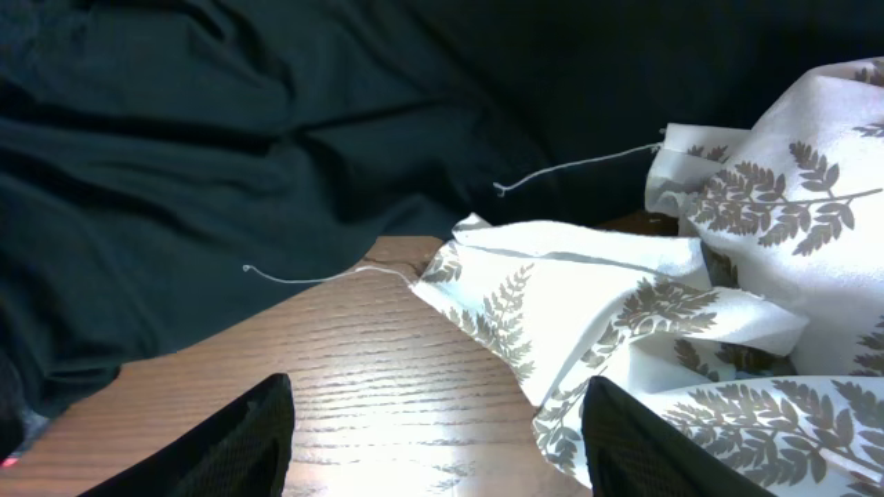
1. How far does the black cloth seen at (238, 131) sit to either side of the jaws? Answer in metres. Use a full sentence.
Lining my fingers up with the black cloth seen at (238, 131) takes a sideways move of 0.114 m to the left.
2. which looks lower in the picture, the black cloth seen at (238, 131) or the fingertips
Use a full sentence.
The fingertips are lower in the picture.
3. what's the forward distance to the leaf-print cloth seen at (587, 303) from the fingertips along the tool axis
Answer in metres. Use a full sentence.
Along the gripper's pointing direction, the leaf-print cloth seen at (587, 303) lies ahead of the fingertips by 0.104 m.
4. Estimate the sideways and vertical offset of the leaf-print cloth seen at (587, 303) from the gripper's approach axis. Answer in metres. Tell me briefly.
You'd move 0.068 m to the right and 0.037 m down.
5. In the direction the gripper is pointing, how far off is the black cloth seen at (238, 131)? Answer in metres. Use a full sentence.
Counting only the direction the gripper points, the black cloth seen at (238, 131) is ahead of the jaw tips by 0.183 m.
